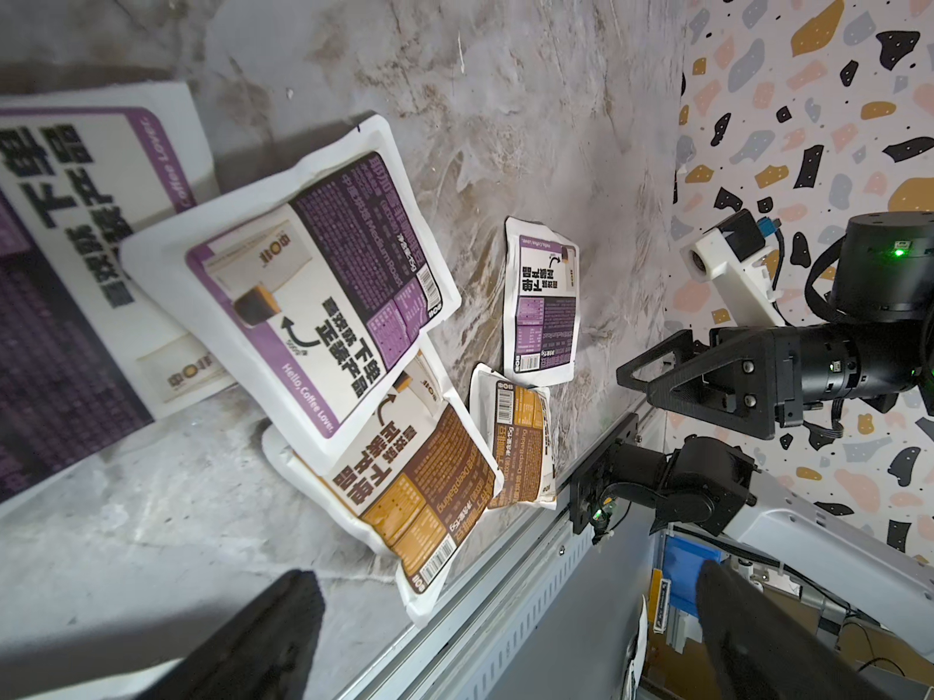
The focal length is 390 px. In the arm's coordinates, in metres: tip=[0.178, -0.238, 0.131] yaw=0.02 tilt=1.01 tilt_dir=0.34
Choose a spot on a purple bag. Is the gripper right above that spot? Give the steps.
Purple bag: pixel (319, 291)
Spot straight below the gripper: (267, 464)
Offset right in the picture ~ 0.020 m
Offset up in the picture ~ 0.065 m
Picture right, in the arm's axes = (cos(yaw), sin(yaw)) = (cos(0.02), sin(0.02)) = (1.000, 0.020)
Picture up, in the arm's axes = (-sin(yaw), cos(yaw)) = (-0.020, 1.000)
Move = offset right * picture right + offset up * picture up = 0.020 * (1.000, 0.020) + 0.065 * (-0.020, 1.000) = (0.019, 0.065) m
Target = tip + move = (0.178, -0.238) + (0.019, 0.065) = (0.197, -0.173) m
Distance to move = sqrt(0.019**2 + 0.065**2) = 0.068 m
Lined up (within 0.02 m)? 0.068 >= 0.02, so no
